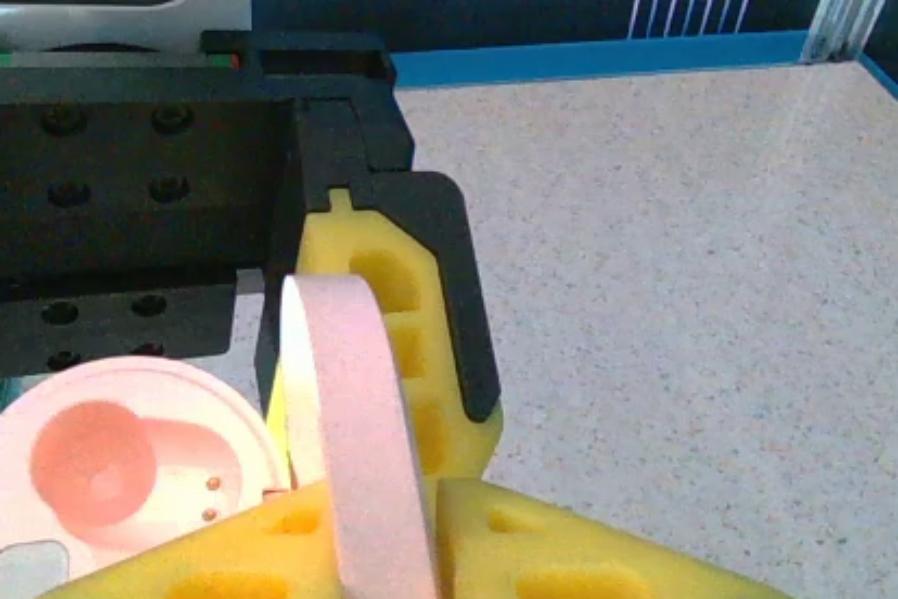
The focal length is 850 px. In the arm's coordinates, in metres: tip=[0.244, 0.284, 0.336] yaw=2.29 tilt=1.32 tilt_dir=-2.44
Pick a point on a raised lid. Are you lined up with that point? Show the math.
Raised lid: pixel (354, 480)
Where the gripper would land if lowered vertically: (401, 521)
Error right in the image ≈ -0.005 m
Error up in the image ≈ -0.007 m (measured in the arm's xy plane; from this camera angle, the point appears above the landing spot)
Image right, in the arm's axes = (cos(yaw), sin(yaw)) = (cos(2.29), sin(2.29)) = (-0.659, 0.752)
Image up, in the arm's axes = (-sin(yaw), cos(yaw)) = (-0.752, -0.659)
Move = error right × image right + error up × image up = -0.005 × (-0.659, 0.752) + (-0.007) × (-0.752, -0.659) = (0.009, 0.001) m
New position = tip + move = (0.244, 0.284) + (0.009, 0.001) = (0.253, 0.285) m
Length of the move = √(0.009² + 0.001²) = 0.009 m
Lined up (within 0.02 m)? 0.009 < 0.02, so yes
